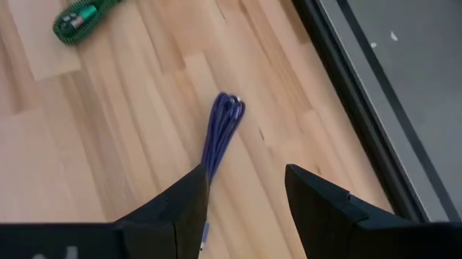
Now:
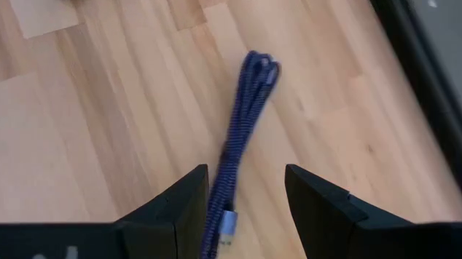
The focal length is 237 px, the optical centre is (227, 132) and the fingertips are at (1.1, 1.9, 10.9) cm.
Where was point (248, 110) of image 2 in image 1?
[219, 139]
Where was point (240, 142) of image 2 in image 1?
[212, 165]
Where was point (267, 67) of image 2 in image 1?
[234, 105]
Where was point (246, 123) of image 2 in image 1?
[218, 149]
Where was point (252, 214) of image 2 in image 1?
[221, 225]
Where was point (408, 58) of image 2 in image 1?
[347, 98]
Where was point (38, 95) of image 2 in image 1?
[43, 126]
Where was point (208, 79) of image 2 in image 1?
[186, 114]
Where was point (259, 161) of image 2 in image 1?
[227, 181]
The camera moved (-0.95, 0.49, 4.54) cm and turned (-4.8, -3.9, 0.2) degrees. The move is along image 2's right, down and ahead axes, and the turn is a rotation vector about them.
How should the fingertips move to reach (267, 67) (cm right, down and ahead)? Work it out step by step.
In image 1: (234, 105)
Lens distortion: small
Without the rotation = (234, 105) rotated by (4.8, 3.9, -0.2) degrees = (250, 84)
Shift in x = 250 - 267 = -17 px
Pixels from centre = 250 - 227 = 23 px
Depth = (focal length * move right - pixels from centre * move ahead) / shift = (237 * (-0.95) - 23 * 4.54) / (-17) = (-225.15 - 104.42) / (-17) = -329.57 / (-17) = 19.4 cm
Right of the camera = (x - centre x) * depth / focal length = (267 - 227) * 19.4 / 237 = 3.3 cm
Down from the camera = (y - centre y) * depth / focal length = (67 - 132) * 19.4 / 237 = -5.3 cm
From the fingertips = (right, down, depth) - fingertips = (3.3, -5.3, 19.4) - (1.1, 1.9, 10.9) = (2.2, -7.2, 8.5) cm
Between the fingers? no
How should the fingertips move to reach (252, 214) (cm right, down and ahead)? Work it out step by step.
In image 1: (221, 225)
Lens distortion: small
Without the rotation = (221, 225) rotated by (4.8, 3.9, -0.2) degrees = (237, 203)
Shift in x = 237 - 252 = -15 px
Pixels from centre = 237 - 227 = 10 px
Depth = (focal length * move right - pixels from centre * move ahead) / shift = (237 * (-0.95) - 10 * 4.54) / (-15) = (-225.15 - 45.4) / (-15) = -270.55 / (-15) = 18.0 cm
Right of the camera = (x - centre x) * depth / focal length = (252 - 227) * 18.0 / 237 = 1.9 cm
Down from the camera = (y - centre y) * depth / focal length = (214 - 132) * 18.0 / 237 = 6.2 cm
From the fingertips = (right, down, depth) - fingertips = (1.9, 6.2, 18.0) - (1.1, 1.9, 10.9) = (0.8, 4.3, 7.1) cm
Between the fingers? no
